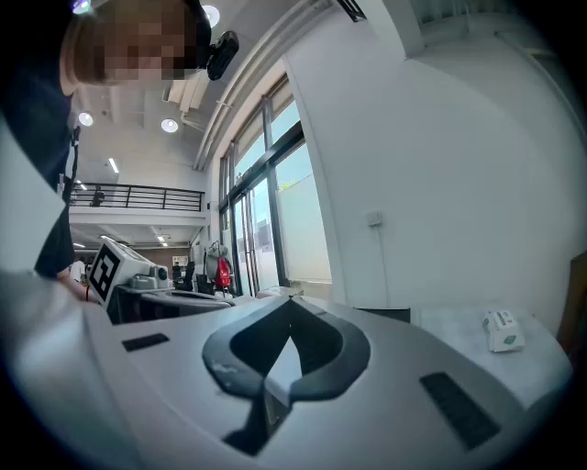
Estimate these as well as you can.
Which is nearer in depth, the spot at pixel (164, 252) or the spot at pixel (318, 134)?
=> The spot at pixel (318, 134)
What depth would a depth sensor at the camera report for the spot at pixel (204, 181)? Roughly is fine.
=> About 15 feet
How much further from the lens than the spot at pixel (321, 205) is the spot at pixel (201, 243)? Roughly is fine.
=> About 11 feet
